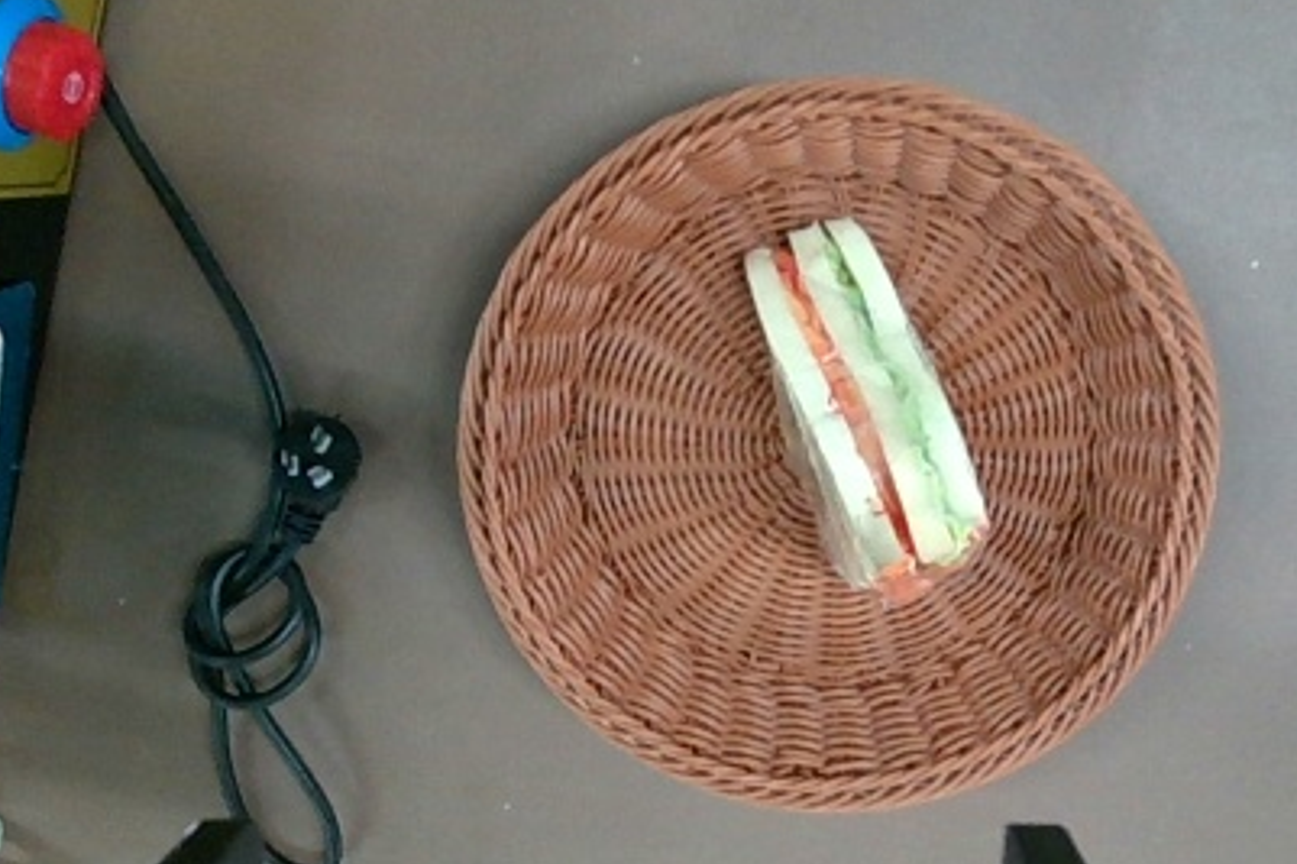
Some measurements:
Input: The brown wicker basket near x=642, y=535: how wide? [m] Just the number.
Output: 0.294
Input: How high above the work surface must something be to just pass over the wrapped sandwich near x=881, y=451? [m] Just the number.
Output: 0.131
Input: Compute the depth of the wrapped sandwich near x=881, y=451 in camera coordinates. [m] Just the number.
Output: 0.433
